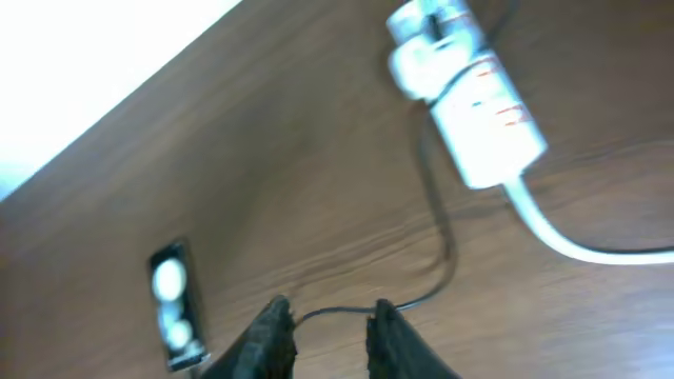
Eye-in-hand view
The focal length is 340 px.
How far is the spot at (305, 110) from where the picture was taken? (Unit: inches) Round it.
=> 17 inches
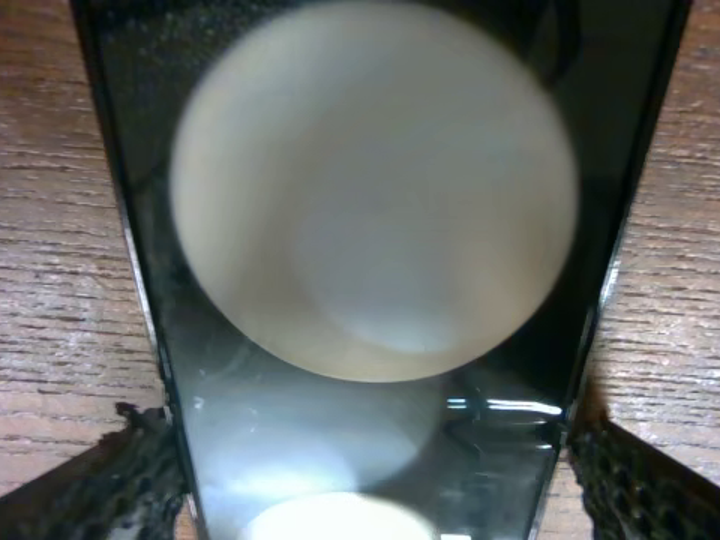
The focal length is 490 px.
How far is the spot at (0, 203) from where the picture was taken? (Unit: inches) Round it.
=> 3 inches
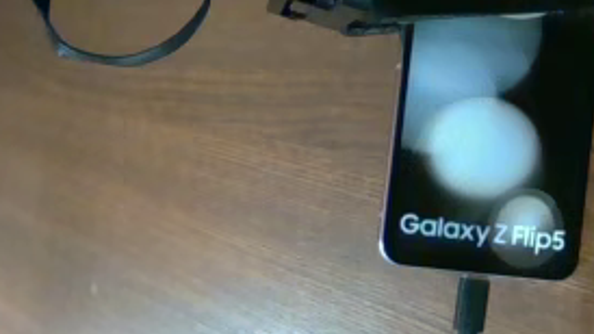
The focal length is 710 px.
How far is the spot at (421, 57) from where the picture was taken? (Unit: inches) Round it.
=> 9 inches
